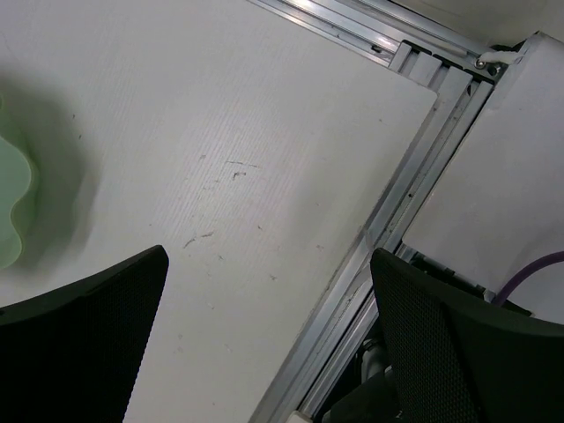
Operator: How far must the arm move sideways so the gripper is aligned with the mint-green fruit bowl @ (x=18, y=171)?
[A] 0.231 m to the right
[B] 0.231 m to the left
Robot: [B] 0.231 m to the left
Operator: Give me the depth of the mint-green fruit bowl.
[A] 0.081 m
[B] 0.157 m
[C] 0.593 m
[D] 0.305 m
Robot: [D] 0.305 m
